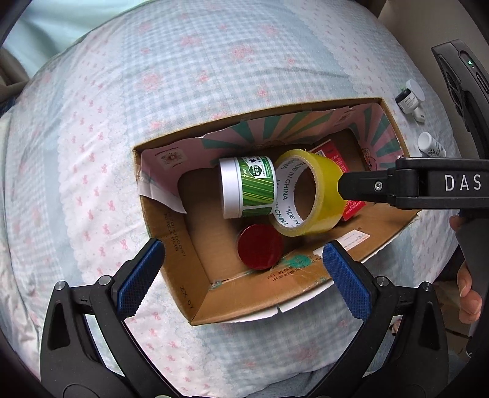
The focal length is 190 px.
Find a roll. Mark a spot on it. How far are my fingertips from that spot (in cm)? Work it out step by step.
Where the fingertips would meet: pixel (244, 236), depth ≈ 13.1 cm
Roll: pixel (328, 208), depth ≈ 17.3 cm
Ahead = object depth - fingertip depth = 17.3 - 13.1 = 4.2 cm
Right of the fingertips ≈ 8.4 cm
Down from the fingertips ≈ -1.4 cm
Straight-line distance = √(ahead² + right² + down²) = √(4.2² + 8.4² + (-1.4)²) = 9.5 cm
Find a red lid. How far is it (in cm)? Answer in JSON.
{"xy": [260, 243], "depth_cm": 20.1}
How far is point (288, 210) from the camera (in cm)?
23.0
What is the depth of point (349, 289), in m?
0.075
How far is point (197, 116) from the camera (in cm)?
25.8
